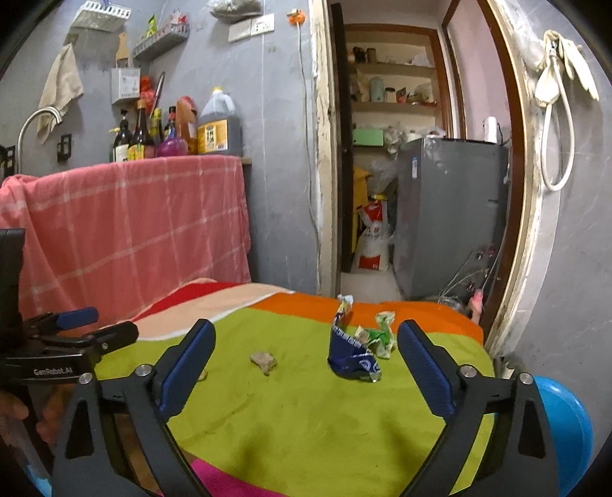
### is the camera less than 200 millimetres away from point [408, 356]
[A] Yes [B] No
[A] Yes

### How far would I have to move to get from the crumpled green-and-white wrapper near [380, 337] to point [409, 100] in a straight line?
[A] 1984 millimetres [B] 3210 millimetres [C] 1226 millimetres [D] 758 millimetres
[A] 1984 millimetres

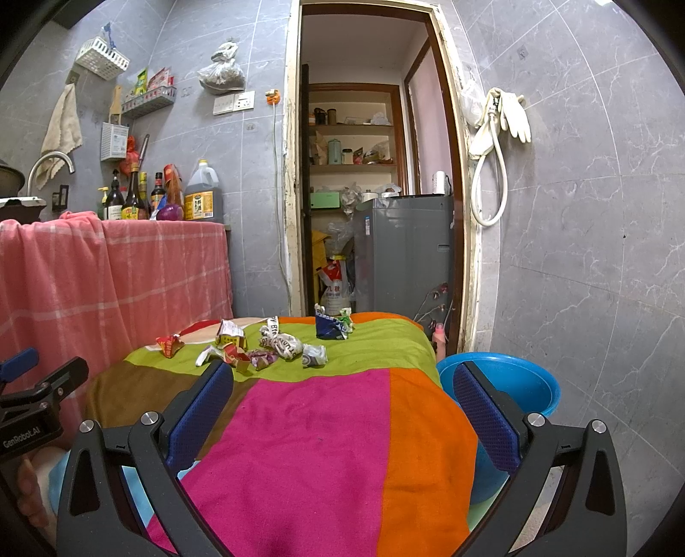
### is the camera less than 3000 millimetres away from the grey washing machine near [403, 253]
[A] Yes [B] No
[A] Yes

### How far would I have to move to get from the grey washing machine near [403, 253] to the blue wrapper near [330, 328] in a straight line?
[A] 977 millimetres [B] 575 millimetres
[A] 977 millimetres

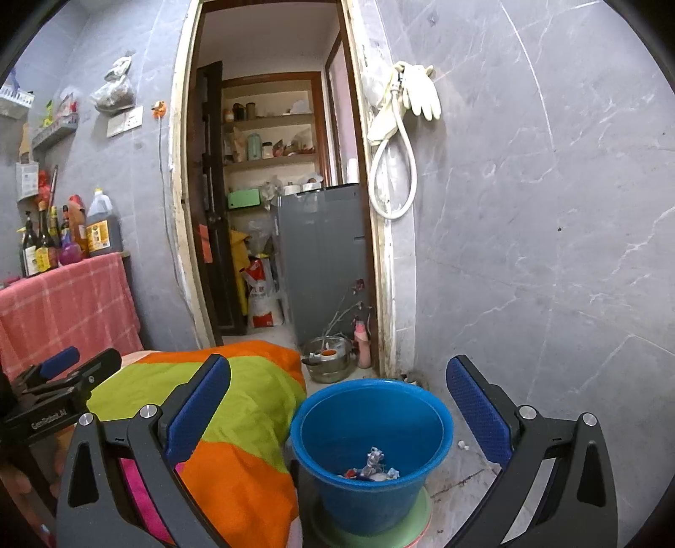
### is the camera less than 900 millimetres away from the blue bucket near [371, 425]
[A] No [B] Yes
[B] Yes

### How far would I have to move to get from the metal pot near [326, 358] to the blue bucket near [371, 425] in a straight line?
[A] 199 millimetres [B] 627 millimetres [C] 353 millimetres [D] 1112 millimetres
[B] 627 millimetres

